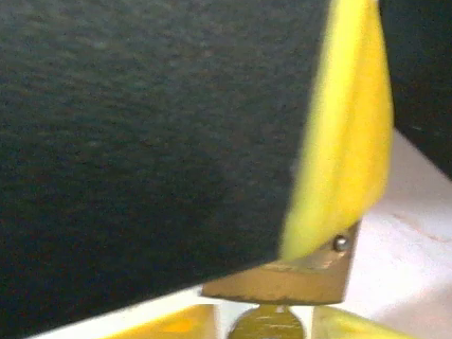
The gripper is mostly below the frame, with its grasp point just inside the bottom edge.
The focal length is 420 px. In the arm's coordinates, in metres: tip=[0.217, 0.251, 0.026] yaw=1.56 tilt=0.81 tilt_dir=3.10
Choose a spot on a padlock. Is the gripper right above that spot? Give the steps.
Padlock: pixel (287, 282)
Spot straight below the gripper: (264, 325)
Error right in the image ≈ 0.004 m
Error up in the image ≈ 0.008 m
Image right, in the arm's axes = (cos(yaw), sin(yaw)) = (cos(1.56), sin(1.56)) = (0.011, 1.000)
Image up, in the arm's axes = (-sin(yaw), cos(yaw)) = (-1.000, 0.011)
Move = error right * image right + error up * image up = 0.004 * (0.011, 1.000) + 0.008 * (-1.000, 0.011) = (-0.008, 0.004) m
New position = tip + move = (0.217, 0.251) + (-0.008, 0.004) = (0.209, 0.255) m
Distance to move = sqrt((-0.008)^2 + 0.004^2) = 0.009 m
Lined up (within 0.02 m)? 0.009 < 0.02, so yes
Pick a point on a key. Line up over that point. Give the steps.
Key: pixel (263, 337)
Spot straight below the gripper: (264, 325)
Error right in the image ≈ 0.000 m
Error up in the image ≈ -0.002 m
Image right, in the arm's axes = (cos(yaw), sin(yaw)) = (cos(1.56), sin(1.56)) = (0.011, 1.000)
Image up, in the arm's axes = (-sin(yaw), cos(yaw)) = (-1.000, 0.011)
Move = error right * image right + error up * image up = 0.000 * (0.011, 1.000) + (-0.002) * (-1.000, 0.011) = (0.002, 0.000) m
New position = tip + move = (0.217, 0.251) + (0.002, 0.000) = (0.219, 0.251) m
Distance to move = sqrt(0.002^2 + 0.000^2) = 0.002 m
Lined up before the move (within 0.02 m)? 0.002 < 0.02, so yes
